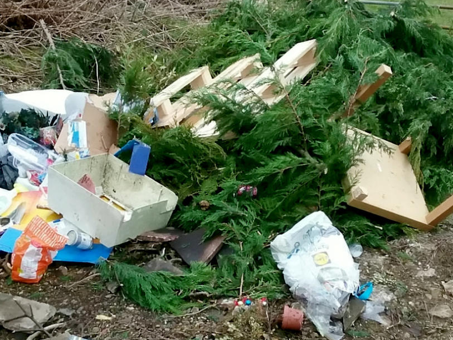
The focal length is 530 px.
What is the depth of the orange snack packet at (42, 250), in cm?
246.5
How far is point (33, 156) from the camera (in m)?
3.131
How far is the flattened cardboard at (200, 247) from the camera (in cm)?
265.8
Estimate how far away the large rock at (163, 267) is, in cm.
252.7
